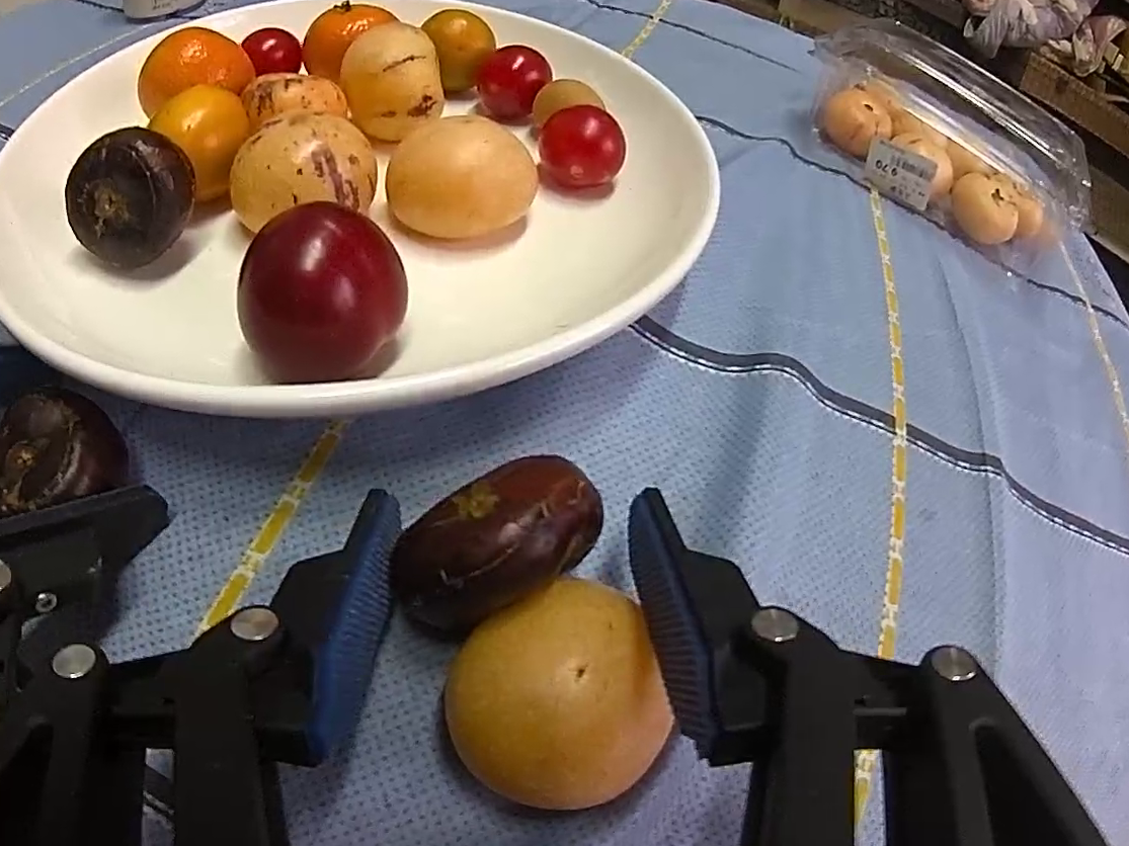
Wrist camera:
How far does the camera sit from the white plate? Answer in metres. Just the number. 0.171
Give me the depth of the dark purple fruit located at (57, 447). Answer in metres. Just the number. 0.110
How far do you reckon the dark purple fruit located at (57, 447) is from the white plate located at (507, 311)? Answer in metres. Just the number. 0.121
what length is the dark brown fruit located at (518, 525)
Answer in metres. Just the number. 0.041
The dark brown fruit located at (518, 525) is how far from the camera? Answer in metres. Just the number. 0.103
